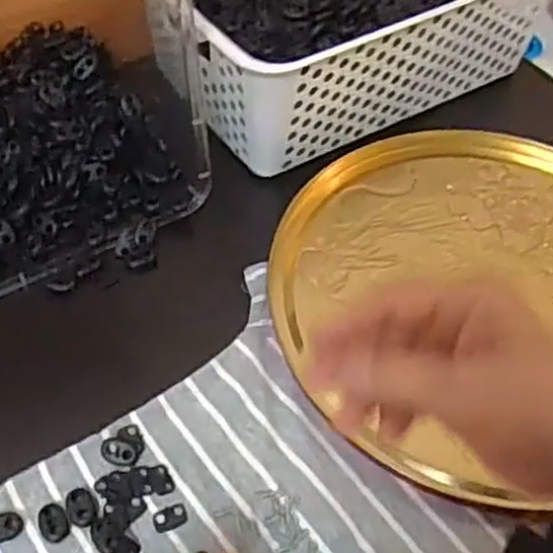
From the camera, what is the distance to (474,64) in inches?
23.80

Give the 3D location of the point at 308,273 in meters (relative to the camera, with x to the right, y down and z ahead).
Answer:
(0.022, -0.002, 0.510)

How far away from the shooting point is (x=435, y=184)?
56.6cm

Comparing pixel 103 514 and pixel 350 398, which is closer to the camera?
pixel 350 398

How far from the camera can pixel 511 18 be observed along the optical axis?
590 mm

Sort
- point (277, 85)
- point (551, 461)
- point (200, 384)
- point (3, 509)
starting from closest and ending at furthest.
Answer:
point (551, 461) → point (3, 509) → point (200, 384) → point (277, 85)

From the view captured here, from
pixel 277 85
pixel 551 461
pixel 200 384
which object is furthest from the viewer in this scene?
pixel 277 85

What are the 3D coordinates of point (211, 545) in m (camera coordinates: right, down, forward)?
(-0.034, 0.143, 0.391)

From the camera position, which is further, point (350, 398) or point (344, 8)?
point (344, 8)

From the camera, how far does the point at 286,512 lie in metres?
0.405

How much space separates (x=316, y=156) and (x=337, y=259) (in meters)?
0.101

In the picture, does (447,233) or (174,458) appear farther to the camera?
(447,233)

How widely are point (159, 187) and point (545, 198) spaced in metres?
0.283

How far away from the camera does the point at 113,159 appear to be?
53.9 centimetres

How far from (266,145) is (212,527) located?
26.6 cm

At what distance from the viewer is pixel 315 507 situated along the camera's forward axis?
407mm

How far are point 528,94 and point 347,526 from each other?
42.7 cm

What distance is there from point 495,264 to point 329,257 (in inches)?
4.50

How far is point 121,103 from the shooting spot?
54.8 centimetres

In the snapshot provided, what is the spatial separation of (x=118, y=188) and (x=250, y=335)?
0.493 feet

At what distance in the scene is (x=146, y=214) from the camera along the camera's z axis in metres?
0.523

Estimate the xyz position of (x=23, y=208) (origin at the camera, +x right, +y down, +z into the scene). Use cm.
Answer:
(-17.3, -4.6, 49.9)

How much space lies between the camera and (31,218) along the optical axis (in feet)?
1.639
